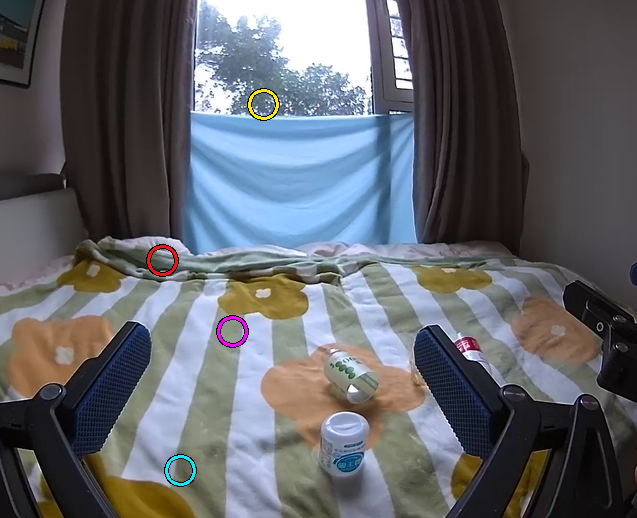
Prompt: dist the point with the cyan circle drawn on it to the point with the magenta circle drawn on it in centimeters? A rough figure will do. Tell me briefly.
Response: 39 centimetres or so.

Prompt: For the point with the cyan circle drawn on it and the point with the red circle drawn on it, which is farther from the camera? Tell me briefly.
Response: I'd go with the point with the red circle drawn on it.

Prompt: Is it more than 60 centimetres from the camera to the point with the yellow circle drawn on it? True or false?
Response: True

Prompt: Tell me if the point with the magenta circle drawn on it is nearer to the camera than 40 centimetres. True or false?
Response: False

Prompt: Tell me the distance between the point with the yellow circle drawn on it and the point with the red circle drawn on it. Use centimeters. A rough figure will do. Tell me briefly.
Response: They're about 84 centimetres apart.

